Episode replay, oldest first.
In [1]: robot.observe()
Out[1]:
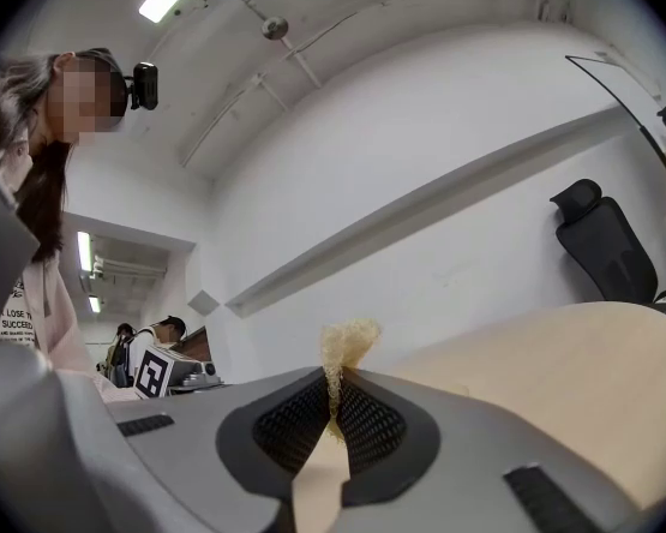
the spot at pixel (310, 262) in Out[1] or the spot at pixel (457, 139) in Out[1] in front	spot at pixel (457, 139) in Out[1]
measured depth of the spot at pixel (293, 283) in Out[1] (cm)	120.5
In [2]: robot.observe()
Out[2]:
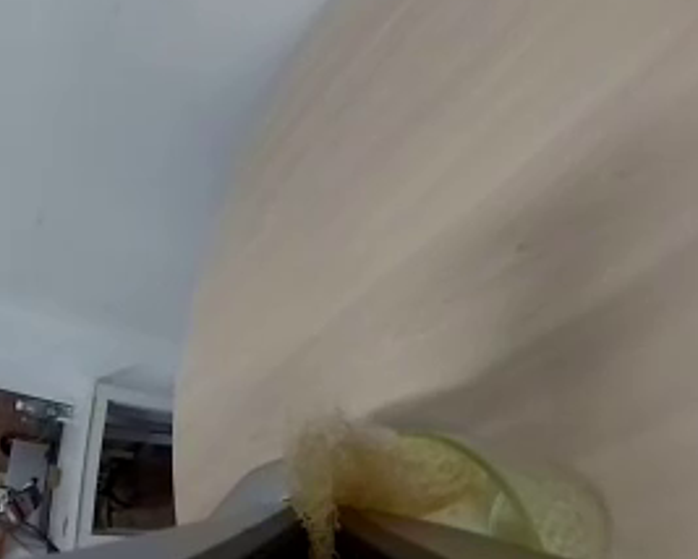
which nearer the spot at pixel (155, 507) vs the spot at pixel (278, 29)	spot at pixel (278, 29)
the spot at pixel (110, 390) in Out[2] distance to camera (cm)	113.4
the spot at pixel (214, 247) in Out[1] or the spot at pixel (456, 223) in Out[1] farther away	spot at pixel (214, 247) in Out[1]
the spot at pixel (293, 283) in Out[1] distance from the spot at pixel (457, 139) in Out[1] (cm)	128.5
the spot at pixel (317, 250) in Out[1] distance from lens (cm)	105.2
